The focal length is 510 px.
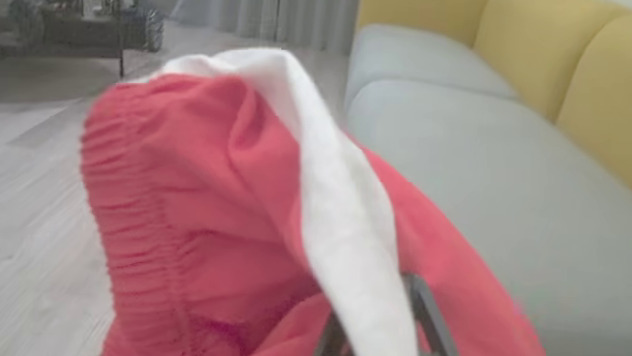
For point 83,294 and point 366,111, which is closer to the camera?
point 83,294

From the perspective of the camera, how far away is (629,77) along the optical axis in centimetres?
118.8

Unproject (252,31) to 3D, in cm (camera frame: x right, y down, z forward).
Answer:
(-41.6, -99.2, 370.8)

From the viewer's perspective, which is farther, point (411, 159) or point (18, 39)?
point (18, 39)

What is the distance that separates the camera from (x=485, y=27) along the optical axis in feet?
8.171

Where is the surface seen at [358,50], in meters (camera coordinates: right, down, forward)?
(0.184, -0.528, 2.189)

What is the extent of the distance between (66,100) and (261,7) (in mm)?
1945

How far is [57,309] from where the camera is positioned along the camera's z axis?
0.967 metres

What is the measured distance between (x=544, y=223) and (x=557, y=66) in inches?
41.83

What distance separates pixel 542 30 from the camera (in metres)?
1.756

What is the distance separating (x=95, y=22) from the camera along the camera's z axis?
2.604m

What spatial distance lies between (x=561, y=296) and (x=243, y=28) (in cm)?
342.7

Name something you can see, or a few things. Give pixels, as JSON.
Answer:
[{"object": "red-and-white garment", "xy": [189, 202]}]

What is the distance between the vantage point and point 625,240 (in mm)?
706

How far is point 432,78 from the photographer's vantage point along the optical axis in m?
1.580

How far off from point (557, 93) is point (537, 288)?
3.876 ft

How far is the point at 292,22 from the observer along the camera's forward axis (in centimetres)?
367.0

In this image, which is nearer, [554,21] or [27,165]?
[27,165]
